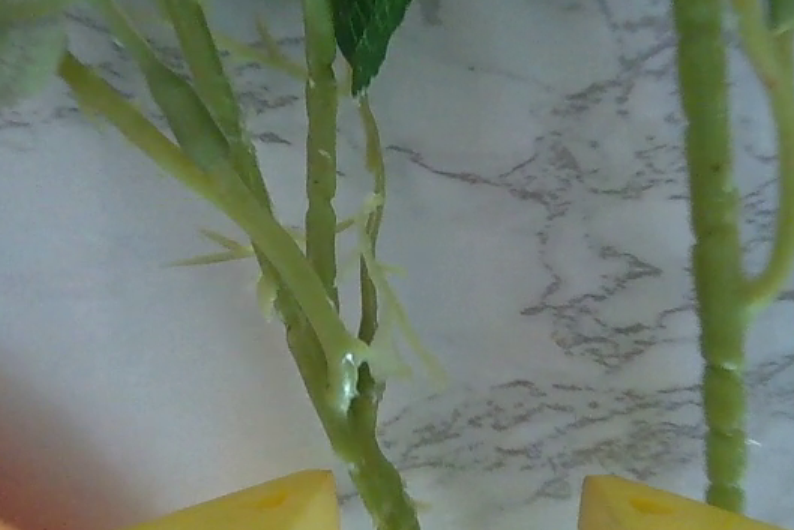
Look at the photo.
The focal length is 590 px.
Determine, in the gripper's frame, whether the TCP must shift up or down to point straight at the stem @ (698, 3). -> Up
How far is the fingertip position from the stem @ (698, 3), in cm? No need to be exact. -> About 9 cm
